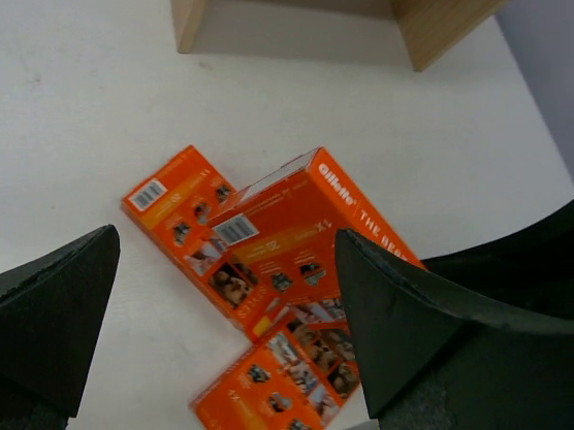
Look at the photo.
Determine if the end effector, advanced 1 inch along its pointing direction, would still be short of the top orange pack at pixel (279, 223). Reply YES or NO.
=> YES
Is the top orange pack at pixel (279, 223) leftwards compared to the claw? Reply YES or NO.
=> NO
